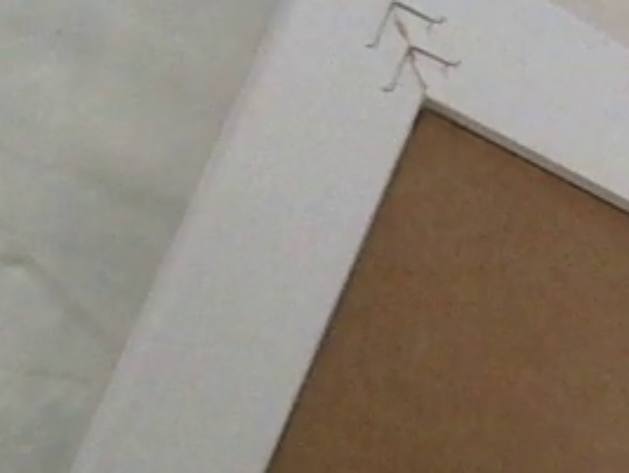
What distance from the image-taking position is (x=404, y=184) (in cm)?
12.2

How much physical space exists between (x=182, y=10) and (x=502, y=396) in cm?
6.8

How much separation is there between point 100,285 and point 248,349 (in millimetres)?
23

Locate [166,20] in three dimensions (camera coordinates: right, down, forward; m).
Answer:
(-0.019, -0.028, 0.127)

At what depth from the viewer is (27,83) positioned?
123mm

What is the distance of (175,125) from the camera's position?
0.417 ft

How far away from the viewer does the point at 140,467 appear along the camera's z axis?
112 millimetres

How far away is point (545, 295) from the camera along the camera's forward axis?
0.128 m

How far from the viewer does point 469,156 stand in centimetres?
12.4

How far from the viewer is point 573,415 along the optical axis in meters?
0.129

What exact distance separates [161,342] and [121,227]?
19 mm

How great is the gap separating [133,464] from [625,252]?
73 millimetres

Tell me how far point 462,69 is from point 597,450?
0.058 meters

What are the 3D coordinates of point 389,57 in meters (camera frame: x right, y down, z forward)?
(0.010, -0.023, 0.122)

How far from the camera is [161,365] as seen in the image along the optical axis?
0.372 feet

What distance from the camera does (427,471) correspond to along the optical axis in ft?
0.408

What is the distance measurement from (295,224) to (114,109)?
2.9 cm

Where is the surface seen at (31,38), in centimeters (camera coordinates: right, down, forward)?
(-3.5, -2.5, 12.4)
